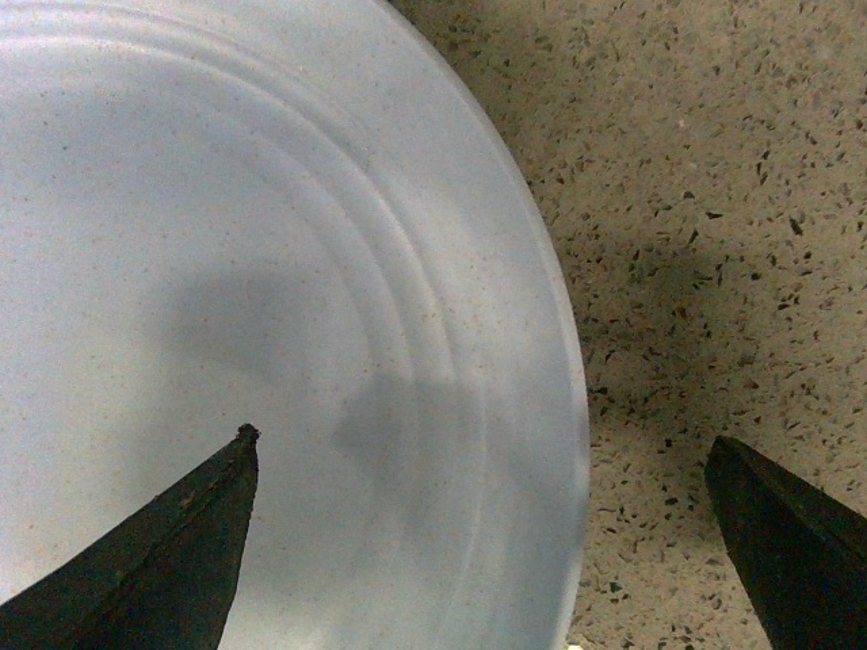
With the gripper as reference, the light blue plate near x=244, y=297 sits to the left.
The camera depth at the light blue plate near x=244, y=297 is one hundred nineteen millimetres.
